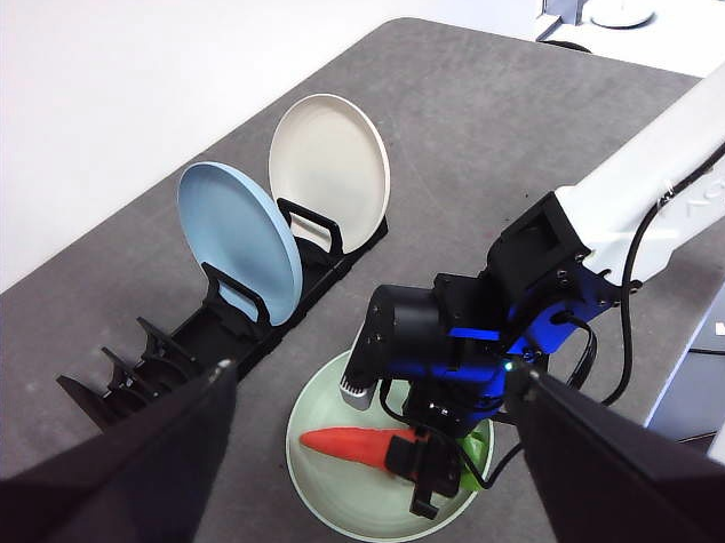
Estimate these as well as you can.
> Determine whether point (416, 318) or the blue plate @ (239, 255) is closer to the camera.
Point (416, 318)
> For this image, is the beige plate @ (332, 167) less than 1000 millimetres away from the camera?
Yes
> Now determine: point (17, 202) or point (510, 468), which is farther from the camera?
Point (17, 202)
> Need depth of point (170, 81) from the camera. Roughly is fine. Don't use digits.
Eight hundred thirty-one millimetres
